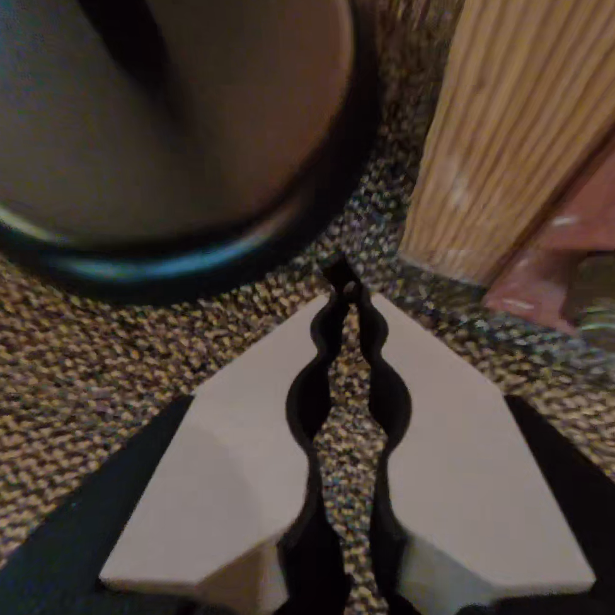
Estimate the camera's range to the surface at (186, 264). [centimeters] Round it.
about 26 cm
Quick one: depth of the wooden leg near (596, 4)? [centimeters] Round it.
about 11 cm
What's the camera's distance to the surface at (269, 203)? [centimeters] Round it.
about 26 cm
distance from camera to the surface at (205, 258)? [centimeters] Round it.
about 26 cm
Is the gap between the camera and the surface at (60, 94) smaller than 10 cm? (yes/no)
no
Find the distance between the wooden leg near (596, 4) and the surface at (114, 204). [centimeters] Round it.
about 21 cm
